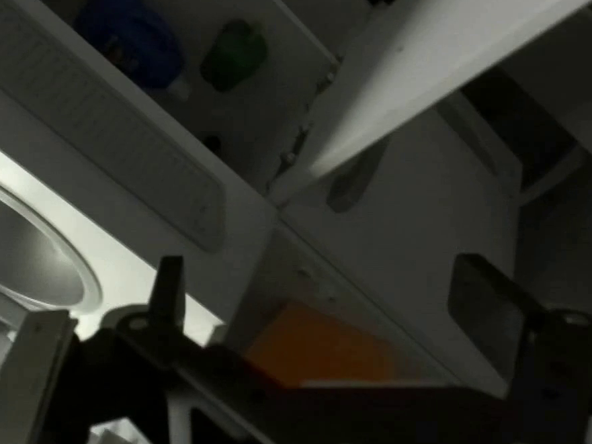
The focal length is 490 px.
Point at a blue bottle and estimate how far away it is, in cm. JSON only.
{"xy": [133, 37], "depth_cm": 44.4}
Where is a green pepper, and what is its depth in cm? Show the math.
Position in the image: (235, 54)
Opposite edges: (212, 85), (258, 24)
Span in the image = √((258 - 212)² + (85 - 24)²) = 76 px
Real span ≈ 6.6 cm
Distance from the camera = focal length × real span / span in the image = 490 × 6.6 / 76 = 42.6 cm
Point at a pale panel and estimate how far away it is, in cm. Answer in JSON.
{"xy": [441, 54], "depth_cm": 24.0}
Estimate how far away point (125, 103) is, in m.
0.264
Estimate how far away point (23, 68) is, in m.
0.230
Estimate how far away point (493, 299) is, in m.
0.135
